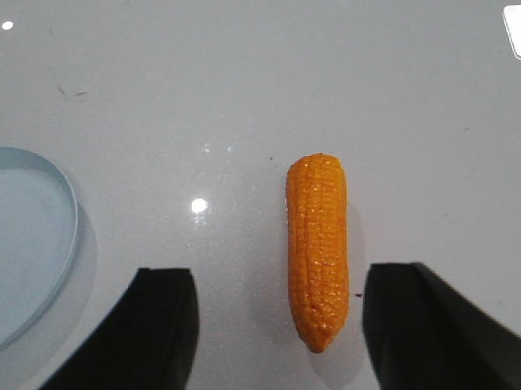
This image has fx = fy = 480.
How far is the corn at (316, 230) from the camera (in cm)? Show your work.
Physical size ≈ 13.2 cm
Edges: (315, 154), (319, 352)
Apparent size = √((319 − 315)² + (352 − 154)²) = 198 px
Depth = focal length × physical size / apparent size = 480 × 13.2 / 198 = 32.0 cm
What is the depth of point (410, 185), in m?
0.376
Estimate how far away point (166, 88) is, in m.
0.458
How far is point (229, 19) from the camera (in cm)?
50.6
